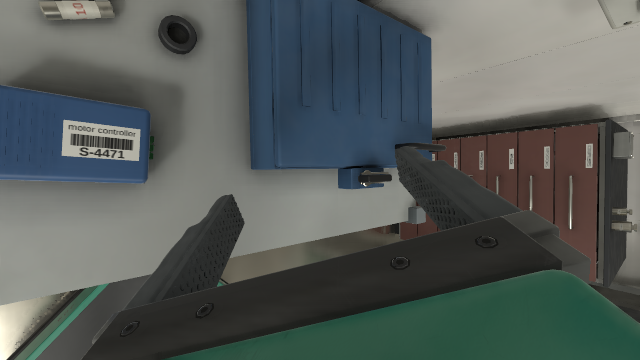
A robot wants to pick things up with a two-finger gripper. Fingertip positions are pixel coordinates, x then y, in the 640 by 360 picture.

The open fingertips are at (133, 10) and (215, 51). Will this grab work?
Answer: Yes

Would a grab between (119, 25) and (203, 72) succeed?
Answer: No

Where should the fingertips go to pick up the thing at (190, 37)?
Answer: [[147, 19], [203, 54]]

